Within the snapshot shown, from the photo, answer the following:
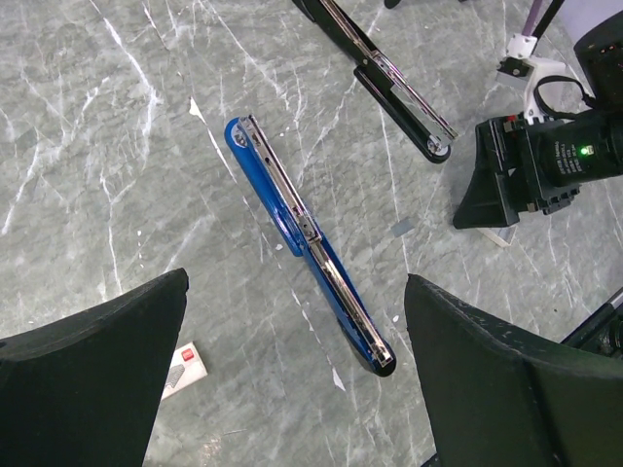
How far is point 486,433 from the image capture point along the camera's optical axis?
8.1 centimetres

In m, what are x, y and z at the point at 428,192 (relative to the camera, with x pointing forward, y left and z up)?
(0.446, -0.139, 0.051)

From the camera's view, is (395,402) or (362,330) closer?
(362,330)

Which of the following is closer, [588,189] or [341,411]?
[341,411]

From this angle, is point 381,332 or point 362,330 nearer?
point 362,330

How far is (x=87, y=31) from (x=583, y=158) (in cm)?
46.9

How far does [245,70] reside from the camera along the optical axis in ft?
1.341

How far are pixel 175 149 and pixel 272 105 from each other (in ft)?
0.373

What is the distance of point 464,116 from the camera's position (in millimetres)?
491

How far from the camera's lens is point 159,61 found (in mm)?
381

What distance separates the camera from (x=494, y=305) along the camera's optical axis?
1.437 feet

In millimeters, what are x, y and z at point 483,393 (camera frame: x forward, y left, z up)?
(82, -38, -34)

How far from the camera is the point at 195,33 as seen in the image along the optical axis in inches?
15.77

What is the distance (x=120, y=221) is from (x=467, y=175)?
39.2 centimetres

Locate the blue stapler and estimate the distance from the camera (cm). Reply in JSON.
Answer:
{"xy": [310, 241], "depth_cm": 35.8}

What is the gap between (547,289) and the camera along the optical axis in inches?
18.43

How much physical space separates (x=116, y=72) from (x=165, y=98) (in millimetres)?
51

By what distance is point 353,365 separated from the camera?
372 millimetres
